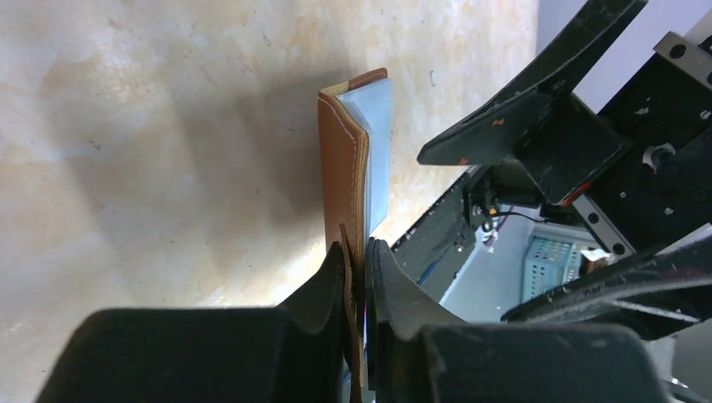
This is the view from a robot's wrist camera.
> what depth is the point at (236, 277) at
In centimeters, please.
18.9 centimeters
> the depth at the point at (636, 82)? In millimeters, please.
180 millimeters
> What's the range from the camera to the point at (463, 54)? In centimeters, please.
37.8 centimeters
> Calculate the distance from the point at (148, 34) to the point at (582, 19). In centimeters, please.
19.5 centimeters
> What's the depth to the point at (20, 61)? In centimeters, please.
11.0 centimeters
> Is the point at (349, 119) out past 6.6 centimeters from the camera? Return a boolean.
true
